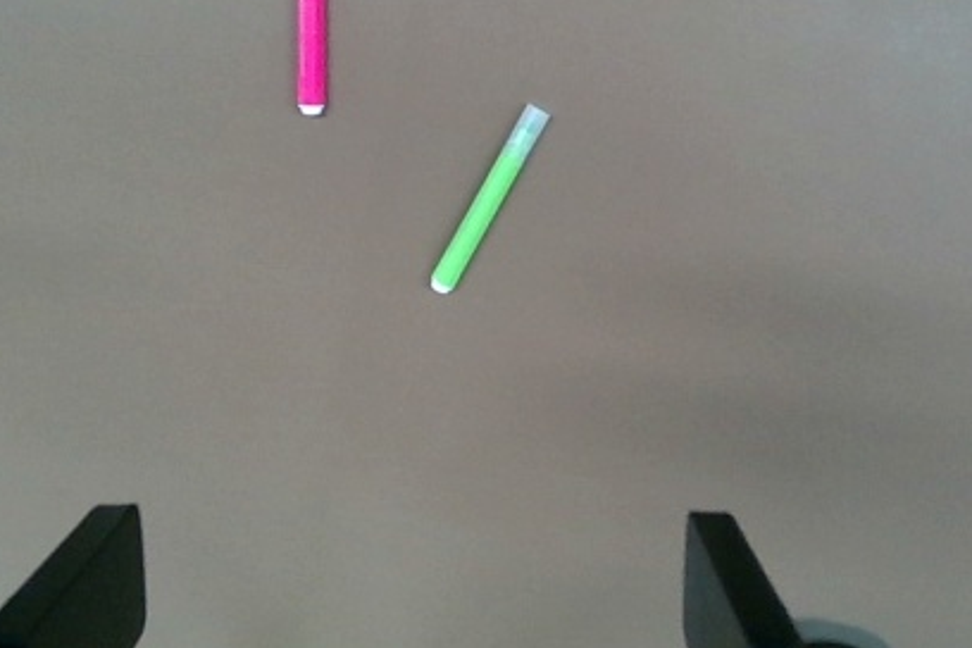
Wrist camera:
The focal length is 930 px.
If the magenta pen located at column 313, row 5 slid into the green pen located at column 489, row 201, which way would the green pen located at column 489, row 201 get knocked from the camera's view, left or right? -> right
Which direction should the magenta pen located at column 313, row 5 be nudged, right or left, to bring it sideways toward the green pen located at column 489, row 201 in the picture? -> right
